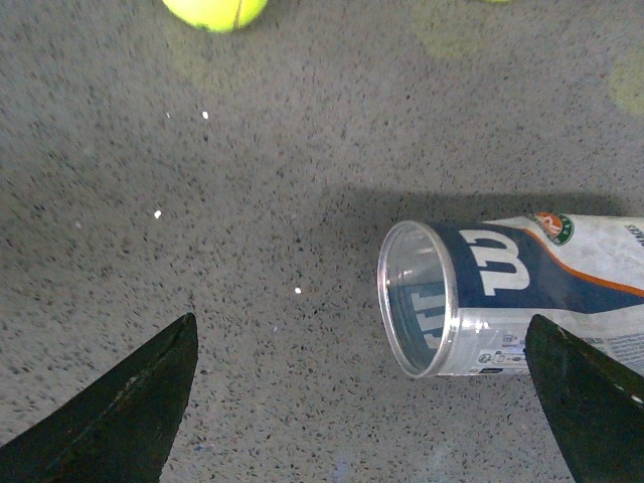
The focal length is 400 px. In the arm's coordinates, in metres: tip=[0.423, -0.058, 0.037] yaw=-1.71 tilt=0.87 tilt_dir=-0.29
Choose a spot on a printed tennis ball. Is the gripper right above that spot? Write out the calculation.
Printed tennis ball: at (215, 15)
Spot straight below the gripper: (292, 359)
Offset right in the picture ≈ -0.054 m
Offset up in the picture ≈ 0.168 m
Picture right, in the arm's axes = (cos(yaw), sin(yaw)) = (cos(-1.71), sin(-1.71)) = (-0.139, -0.990)
Picture up, in the arm's axes = (-sin(yaw), cos(yaw)) = (0.990, -0.139)
Move = offset right · picture right + offset up · picture up = -0.054 · (-0.139, -0.990) + 0.168 · (0.990, -0.139) = (0.174, 0.030) m
Goal = tip + move = (0.423, -0.058) + (0.174, 0.030) = (0.597, -0.028) m
Length of the move = √(0.174² + 0.030²) = 0.177 m
Lined up (within 0.02 m)? 0.177 ≥ 0.02, so no
